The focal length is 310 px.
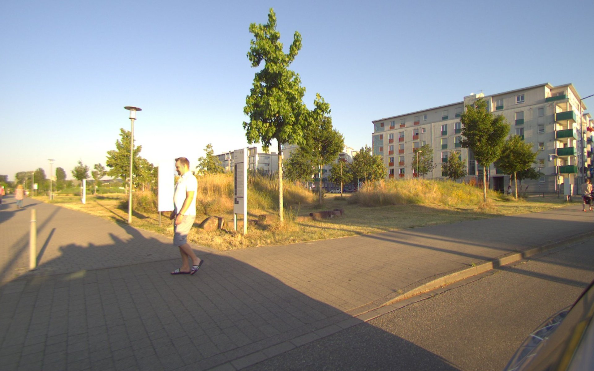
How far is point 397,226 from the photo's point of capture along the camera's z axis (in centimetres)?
934

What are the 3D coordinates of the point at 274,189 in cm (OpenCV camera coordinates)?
(-132, 55, 2172)

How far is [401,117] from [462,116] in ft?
207

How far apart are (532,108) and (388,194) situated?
173ft

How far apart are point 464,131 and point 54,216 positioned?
64.8 ft

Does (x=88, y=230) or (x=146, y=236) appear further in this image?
(x=88, y=230)

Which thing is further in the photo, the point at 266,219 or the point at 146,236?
the point at 266,219

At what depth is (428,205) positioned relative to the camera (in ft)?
53.2

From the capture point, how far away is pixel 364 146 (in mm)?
40812

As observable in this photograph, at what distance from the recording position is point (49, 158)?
100ft

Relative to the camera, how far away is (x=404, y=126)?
72919 mm

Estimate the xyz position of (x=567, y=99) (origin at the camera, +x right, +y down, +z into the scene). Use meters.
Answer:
(44.54, -12.90, 49.82)

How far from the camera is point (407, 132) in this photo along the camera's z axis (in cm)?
7354

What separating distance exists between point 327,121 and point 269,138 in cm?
1154

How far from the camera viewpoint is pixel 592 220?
1140 cm

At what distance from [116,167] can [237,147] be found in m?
24.4

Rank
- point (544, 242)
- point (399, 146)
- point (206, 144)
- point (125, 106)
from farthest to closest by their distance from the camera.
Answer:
point (399, 146) → point (206, 144) → point (125, 106) → point (544, 242)

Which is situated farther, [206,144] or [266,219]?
[206,144]

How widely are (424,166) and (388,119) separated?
66.6ft

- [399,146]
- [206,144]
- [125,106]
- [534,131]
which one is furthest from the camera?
[399,146]

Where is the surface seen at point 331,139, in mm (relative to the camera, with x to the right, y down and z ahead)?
(2464, -2620, 19835)

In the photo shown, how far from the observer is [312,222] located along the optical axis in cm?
1062

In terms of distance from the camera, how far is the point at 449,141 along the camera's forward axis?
6471cm
